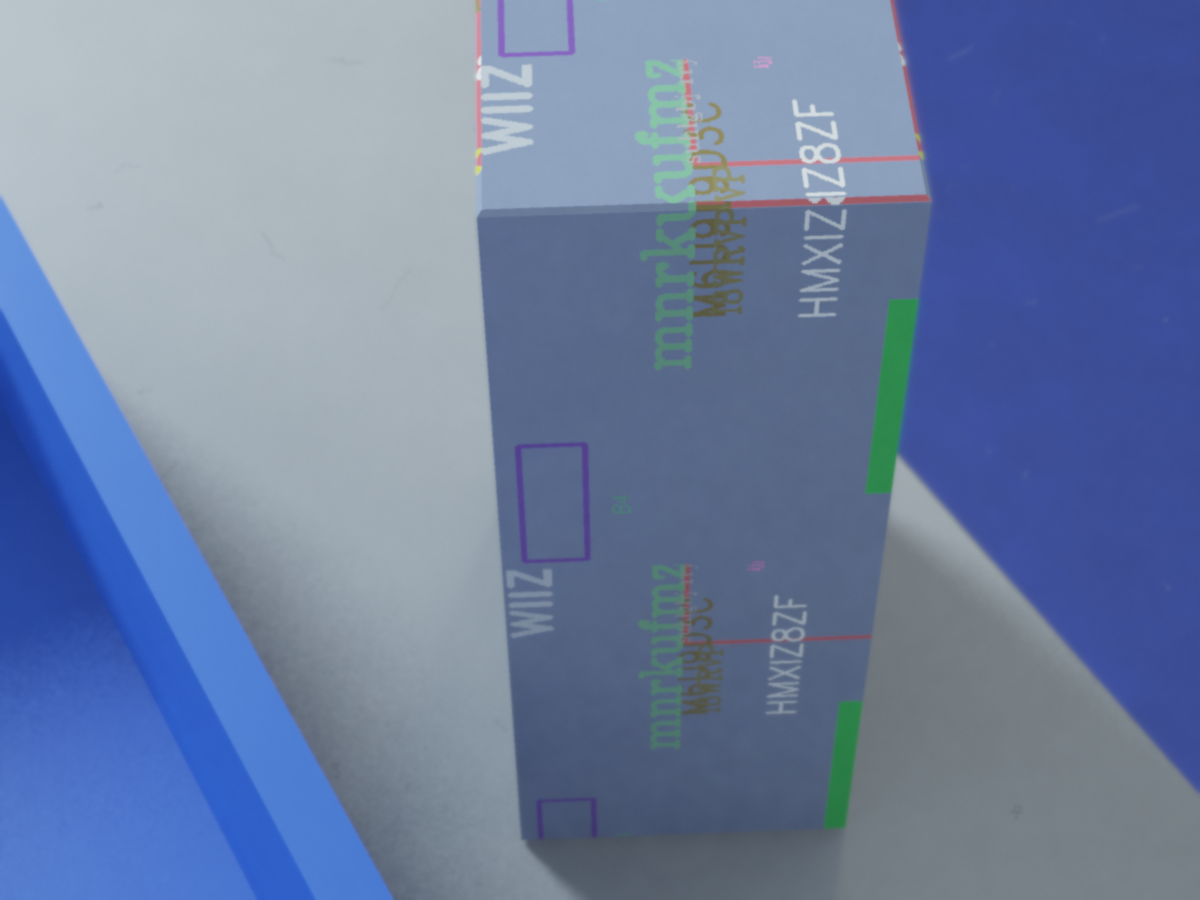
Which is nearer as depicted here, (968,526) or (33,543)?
(33,543)

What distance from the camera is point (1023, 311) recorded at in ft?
5.056

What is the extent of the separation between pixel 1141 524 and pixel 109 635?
3.418ft

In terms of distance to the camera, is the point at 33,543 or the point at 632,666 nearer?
the point at 632,666

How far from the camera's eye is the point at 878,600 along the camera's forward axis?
0.486 meters

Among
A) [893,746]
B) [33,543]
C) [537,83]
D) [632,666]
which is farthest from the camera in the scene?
[33,543]

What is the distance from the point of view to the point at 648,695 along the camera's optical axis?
0.411m

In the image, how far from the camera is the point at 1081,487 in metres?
1.442

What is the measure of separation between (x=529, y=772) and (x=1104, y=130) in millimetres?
1317

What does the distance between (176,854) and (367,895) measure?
3.90 inches

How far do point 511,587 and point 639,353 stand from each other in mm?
61

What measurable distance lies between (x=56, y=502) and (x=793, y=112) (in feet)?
0.743

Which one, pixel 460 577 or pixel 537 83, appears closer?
pixel 537 83

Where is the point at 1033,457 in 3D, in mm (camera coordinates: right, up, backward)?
(277, -5, -1458)

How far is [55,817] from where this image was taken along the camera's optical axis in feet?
1.477

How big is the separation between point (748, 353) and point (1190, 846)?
168mm

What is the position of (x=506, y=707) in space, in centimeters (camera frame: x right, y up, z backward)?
(-1.9, -5.3, -47.0)

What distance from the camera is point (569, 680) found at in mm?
407

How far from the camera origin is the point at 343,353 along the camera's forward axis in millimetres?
534

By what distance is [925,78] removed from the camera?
5.563 feet

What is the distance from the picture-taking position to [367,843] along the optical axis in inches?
17.69

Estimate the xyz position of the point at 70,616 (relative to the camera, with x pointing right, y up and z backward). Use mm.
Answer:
(-112, -35, -482)

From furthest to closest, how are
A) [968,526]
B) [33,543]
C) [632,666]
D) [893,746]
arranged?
[968,526], [33,543], [893,746], [632,666]
